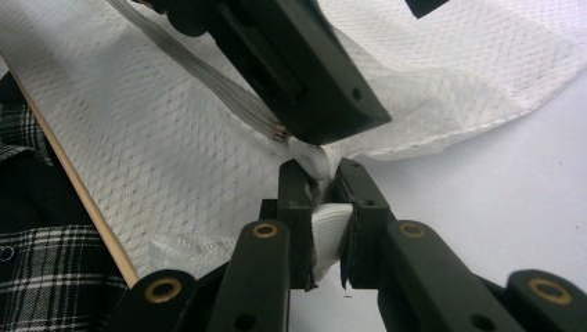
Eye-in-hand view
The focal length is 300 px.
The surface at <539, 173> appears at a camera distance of 16.0 centimeters.
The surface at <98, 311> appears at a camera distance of 20.3 centimeters.
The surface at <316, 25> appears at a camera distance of 8.7 centimeters.
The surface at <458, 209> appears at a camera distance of 15.3 centimeters.
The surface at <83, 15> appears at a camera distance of 23.0 centimeters.
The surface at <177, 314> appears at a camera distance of 4.8 centimeters.
